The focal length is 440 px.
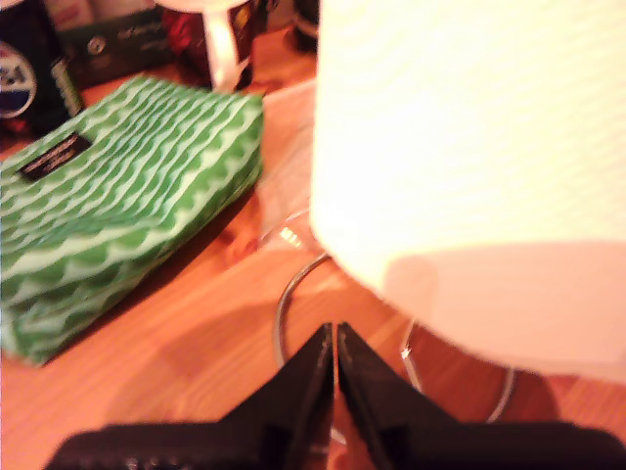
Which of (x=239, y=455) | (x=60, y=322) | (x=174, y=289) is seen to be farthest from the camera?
(x=174, y=289)

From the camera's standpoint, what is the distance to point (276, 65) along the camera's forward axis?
44.7 centimetres

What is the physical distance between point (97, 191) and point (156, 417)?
0.155 m

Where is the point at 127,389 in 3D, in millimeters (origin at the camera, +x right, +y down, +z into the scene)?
(-100, 78, 232)

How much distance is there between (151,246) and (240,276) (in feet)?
0.196

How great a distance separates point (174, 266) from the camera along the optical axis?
0.284m

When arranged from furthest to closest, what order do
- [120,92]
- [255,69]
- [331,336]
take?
[255,69]
[120,92]
[331,336]

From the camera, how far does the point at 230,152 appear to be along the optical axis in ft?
0.932

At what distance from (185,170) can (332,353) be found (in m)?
0.195

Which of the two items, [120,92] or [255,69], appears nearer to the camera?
[120,92]

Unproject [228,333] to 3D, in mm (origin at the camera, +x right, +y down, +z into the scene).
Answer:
(-53, 53, 255)

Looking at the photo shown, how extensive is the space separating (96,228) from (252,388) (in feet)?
0.395

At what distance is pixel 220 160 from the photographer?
27.9 centimetres

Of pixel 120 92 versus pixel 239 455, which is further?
pixel 120 92

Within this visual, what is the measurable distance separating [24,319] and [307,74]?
0.325 meters

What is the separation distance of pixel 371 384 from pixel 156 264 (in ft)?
0.646

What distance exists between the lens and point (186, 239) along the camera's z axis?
265mm

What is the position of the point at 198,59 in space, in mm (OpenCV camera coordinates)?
(-105, -155, 382)

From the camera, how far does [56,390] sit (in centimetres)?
23.0

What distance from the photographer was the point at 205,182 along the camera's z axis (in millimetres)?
269

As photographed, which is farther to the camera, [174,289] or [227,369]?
[174,289]

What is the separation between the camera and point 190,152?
0.283 meters

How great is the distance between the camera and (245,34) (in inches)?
15.00
